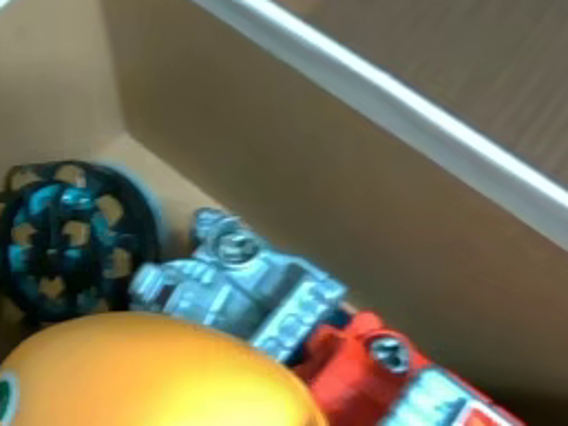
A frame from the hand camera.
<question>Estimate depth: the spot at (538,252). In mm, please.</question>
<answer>It's about 151 mm away.</answer>
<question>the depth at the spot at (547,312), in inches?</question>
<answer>Maybe 6.4 in.</answer>
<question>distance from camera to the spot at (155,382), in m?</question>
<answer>I'd estimate 0.092 m.</answer>
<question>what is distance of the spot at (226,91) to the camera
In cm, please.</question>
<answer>I'd say 18.4 cm.</answer>
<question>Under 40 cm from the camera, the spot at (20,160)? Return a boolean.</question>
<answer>True</answer>
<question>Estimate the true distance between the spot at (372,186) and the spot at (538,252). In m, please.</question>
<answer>~0.039 m</answer>
